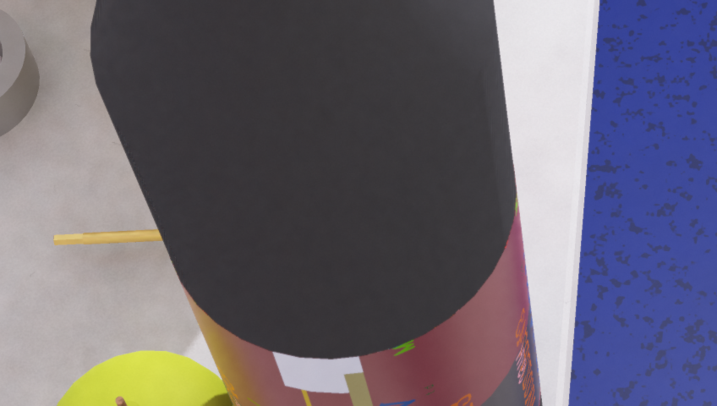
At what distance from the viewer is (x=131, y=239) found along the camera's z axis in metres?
0.682

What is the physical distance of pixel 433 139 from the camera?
427mm

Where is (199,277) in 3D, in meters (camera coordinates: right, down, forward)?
(-0.037, 0.017, 0.477)

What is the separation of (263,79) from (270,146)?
15mm

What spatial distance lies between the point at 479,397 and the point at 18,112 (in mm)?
252

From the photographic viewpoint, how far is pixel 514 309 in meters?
0.526

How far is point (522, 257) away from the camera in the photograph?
1.734ft

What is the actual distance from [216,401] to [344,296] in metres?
0.155

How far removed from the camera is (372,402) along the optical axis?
1.674 ft

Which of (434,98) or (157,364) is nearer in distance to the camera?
(434,98)

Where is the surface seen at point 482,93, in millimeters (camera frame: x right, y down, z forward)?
(26, -23, 438)

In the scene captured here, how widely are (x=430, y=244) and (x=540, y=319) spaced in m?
0.208

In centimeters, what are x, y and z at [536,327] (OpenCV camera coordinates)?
(5.7, 4.0, 65.9)

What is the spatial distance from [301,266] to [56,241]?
0.251 m

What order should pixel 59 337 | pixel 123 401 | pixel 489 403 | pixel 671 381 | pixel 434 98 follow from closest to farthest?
1. pixel 434 98
2. pixel 489 403
3. pixel 123 401
4. pixel 59 337
5. pixel 671 381

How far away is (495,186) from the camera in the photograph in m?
0.472

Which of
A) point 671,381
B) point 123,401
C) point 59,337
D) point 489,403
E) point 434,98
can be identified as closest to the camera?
point 434,98

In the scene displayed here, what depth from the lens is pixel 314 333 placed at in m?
0.478

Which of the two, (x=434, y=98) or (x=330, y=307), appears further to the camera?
(x=330, y=307)

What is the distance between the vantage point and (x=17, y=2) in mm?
751

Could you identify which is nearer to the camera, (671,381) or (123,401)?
(123,401)

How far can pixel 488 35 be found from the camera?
43.4 centimetres

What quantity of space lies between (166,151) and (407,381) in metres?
0.108
